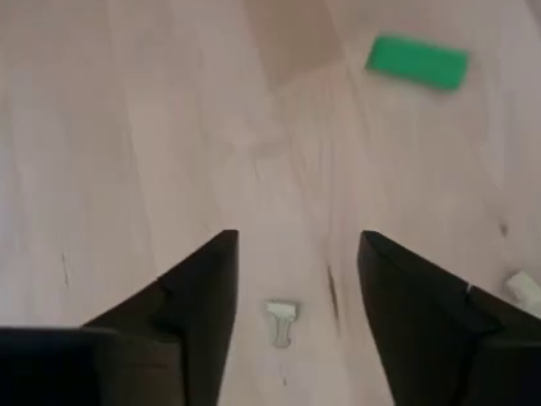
fingers-to-small pale scrap located at [282, 321] vertical offset, gripper frame ... 3.6 in down
